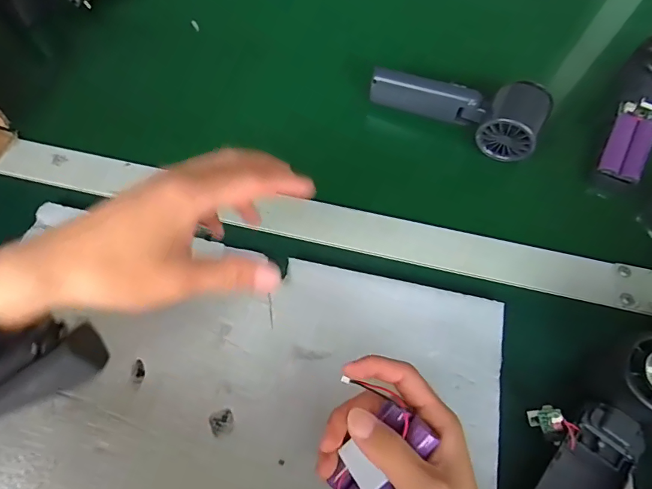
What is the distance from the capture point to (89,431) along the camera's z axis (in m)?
0.31

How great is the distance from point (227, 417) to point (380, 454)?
0.13 meters

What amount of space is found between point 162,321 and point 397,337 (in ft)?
0.60

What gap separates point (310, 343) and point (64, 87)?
1.435ft

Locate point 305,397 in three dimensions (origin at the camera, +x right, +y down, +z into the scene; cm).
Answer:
(-1.6, 11.3, 32.8)

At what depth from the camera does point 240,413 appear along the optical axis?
32.2cm

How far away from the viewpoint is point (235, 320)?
0.34 m

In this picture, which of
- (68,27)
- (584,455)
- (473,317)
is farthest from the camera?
(68,27)

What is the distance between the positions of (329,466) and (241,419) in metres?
0.09

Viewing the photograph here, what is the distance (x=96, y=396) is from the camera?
317 mm

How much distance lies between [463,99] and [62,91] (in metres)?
0.46

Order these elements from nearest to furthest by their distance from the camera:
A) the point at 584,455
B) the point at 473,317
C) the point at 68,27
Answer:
the point at 584,455 → the point at 473,317 → the point at 68,27

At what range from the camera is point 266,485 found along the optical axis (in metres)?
0.30

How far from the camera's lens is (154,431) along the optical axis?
0.31 m

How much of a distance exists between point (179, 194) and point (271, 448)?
195 millimetres

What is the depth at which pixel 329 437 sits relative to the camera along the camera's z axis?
26.6cm

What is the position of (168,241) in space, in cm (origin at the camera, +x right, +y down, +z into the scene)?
(-8.2, -0.2, 22.5)

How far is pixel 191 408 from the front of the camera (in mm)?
322

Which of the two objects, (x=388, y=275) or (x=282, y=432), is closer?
(x=282, y=432)

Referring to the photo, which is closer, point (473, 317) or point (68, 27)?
point (473, 317)

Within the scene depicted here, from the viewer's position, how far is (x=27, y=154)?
411 millimetres

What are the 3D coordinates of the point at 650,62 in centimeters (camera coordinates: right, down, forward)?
(30.9, -17.5, 44.4)
